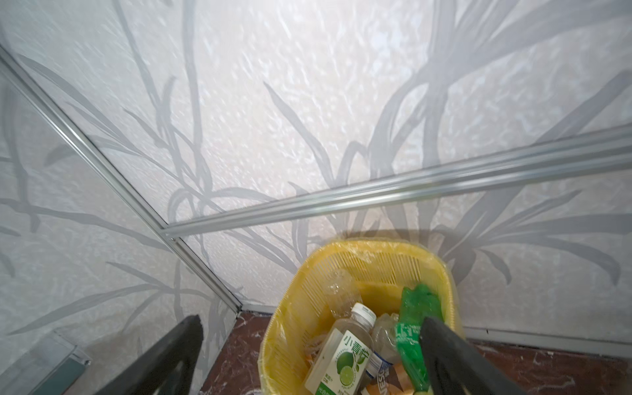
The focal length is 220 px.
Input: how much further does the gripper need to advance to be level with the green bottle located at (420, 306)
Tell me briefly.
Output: 16.8 cm forward.
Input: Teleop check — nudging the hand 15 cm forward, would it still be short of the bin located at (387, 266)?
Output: yes
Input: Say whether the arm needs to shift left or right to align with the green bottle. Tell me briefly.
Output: Right, that's it.
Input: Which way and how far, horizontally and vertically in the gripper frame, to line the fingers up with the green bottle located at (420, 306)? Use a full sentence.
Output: Move the gripper 17.2 cm to the right and 19.9 cm down.
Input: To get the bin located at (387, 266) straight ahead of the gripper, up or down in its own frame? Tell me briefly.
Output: Move down.
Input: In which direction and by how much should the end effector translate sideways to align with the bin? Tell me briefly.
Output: Approximately 14.3 cm to the right.
